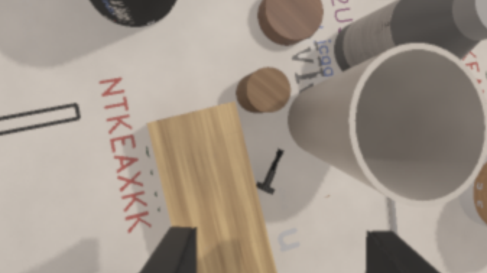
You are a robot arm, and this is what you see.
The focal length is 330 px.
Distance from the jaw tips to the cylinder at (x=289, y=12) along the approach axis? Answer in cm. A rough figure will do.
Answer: Roughly 12 cm
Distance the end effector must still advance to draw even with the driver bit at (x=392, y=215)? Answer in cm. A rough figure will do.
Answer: Roughly 15 cm
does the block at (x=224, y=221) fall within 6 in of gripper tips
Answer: Yes
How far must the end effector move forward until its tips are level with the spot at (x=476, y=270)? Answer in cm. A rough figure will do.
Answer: Roughly 16 cm
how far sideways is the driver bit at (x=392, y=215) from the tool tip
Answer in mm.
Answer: Right: 107 mm
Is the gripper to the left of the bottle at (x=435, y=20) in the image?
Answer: Yes
